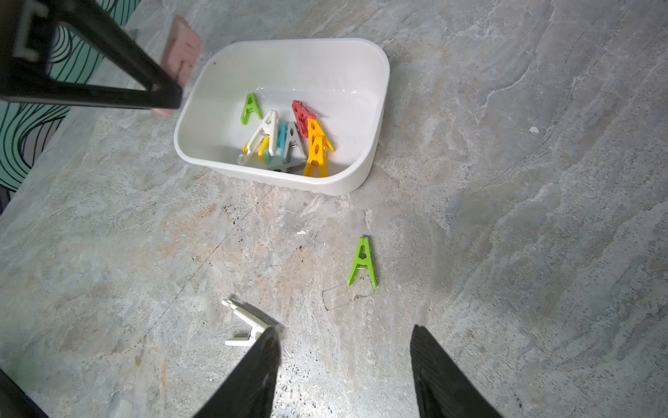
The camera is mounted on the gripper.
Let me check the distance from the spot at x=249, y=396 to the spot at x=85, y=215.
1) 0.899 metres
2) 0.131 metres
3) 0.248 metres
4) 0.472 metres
4) 0.472 metres

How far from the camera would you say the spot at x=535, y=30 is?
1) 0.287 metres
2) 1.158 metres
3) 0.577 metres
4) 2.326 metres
1) 0.287 metres

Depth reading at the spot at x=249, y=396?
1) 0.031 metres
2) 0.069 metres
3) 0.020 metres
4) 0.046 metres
2) 0.069 metres

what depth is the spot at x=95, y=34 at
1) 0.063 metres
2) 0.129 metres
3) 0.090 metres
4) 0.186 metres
2) 0.129 metres

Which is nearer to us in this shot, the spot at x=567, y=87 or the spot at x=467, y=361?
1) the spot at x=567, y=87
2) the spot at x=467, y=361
2) the spot at x=467, y=361

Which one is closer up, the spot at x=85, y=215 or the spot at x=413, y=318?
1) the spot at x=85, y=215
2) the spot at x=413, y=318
2) the spot at x=413, y=318

